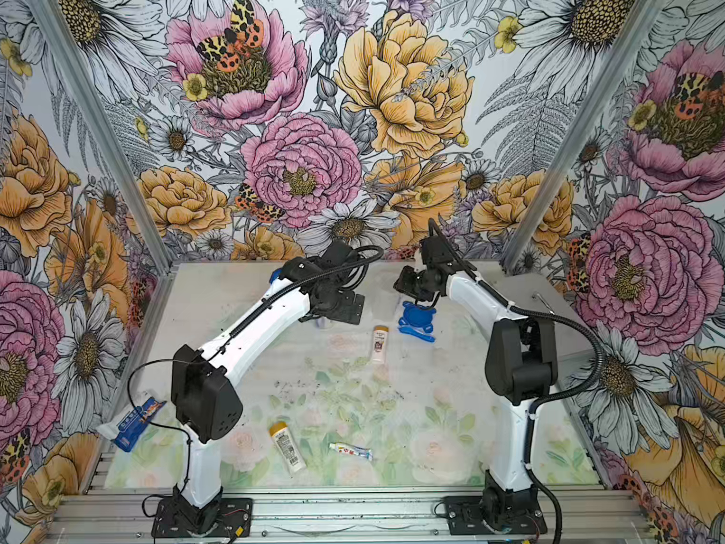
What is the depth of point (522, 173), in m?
1.03
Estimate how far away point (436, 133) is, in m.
0.94
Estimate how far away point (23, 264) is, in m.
0.68
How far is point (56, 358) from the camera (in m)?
0.76
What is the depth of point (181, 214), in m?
1.12
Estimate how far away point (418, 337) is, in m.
1.04
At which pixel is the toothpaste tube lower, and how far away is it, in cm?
(351, 449), 83.3 cm
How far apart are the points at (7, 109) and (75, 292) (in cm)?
37.2
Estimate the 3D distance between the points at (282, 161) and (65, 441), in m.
0.85
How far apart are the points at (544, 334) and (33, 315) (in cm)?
92.5
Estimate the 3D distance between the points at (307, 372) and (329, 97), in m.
0.70
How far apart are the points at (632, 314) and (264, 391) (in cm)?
86.8
